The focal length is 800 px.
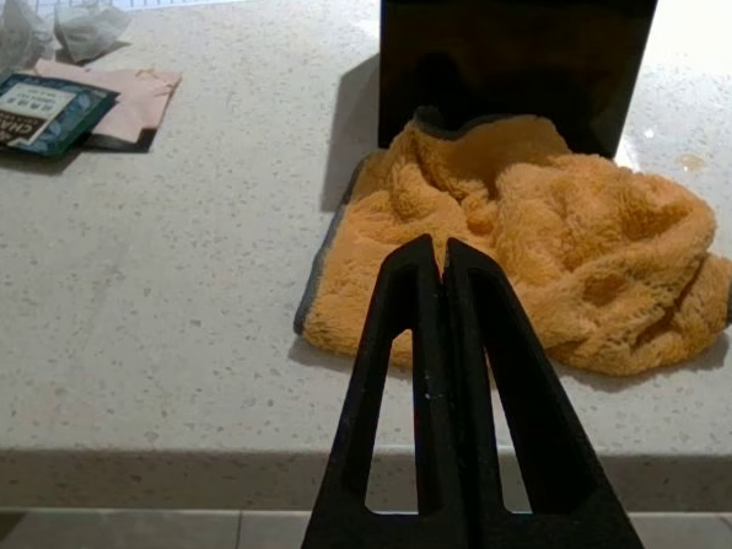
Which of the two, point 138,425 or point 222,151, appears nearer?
point 138,425

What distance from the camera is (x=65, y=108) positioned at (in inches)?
16.00

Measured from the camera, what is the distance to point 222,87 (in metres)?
0.470

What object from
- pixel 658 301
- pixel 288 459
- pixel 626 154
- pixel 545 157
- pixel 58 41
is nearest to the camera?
pixel 288 459

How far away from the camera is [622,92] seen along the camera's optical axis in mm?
402

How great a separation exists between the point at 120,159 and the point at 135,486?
0.186 meters

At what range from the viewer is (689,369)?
31.4 centimetres

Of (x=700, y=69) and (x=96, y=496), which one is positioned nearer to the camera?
(x=96, y=496)

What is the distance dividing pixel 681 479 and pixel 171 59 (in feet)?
1.238

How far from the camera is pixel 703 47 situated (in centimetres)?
53.4

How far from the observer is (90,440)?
27.1 cm

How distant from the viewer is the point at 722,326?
30.8 centimetres

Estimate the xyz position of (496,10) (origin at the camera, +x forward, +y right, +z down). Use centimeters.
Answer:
(37.4, 6.1, -12.2)

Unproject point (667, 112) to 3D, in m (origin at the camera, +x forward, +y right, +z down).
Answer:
(0.468, 0.176, -0.094)

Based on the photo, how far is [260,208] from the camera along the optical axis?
376mm

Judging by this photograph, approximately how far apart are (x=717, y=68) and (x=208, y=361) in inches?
15.27

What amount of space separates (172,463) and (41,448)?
0.045 metres

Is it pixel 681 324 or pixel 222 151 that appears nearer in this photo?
pixel 681 324

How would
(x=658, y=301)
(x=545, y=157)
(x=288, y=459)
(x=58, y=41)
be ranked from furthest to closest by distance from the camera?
(x=58, y=41) → (x=545, y=157) → (x=658, y=301) → (x=288, y=459)

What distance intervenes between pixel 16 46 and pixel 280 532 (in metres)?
0.877

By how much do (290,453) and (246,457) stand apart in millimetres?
15

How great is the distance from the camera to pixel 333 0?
0.582 m

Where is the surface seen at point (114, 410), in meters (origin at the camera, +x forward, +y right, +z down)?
(0.282, -0.089, 0.049)
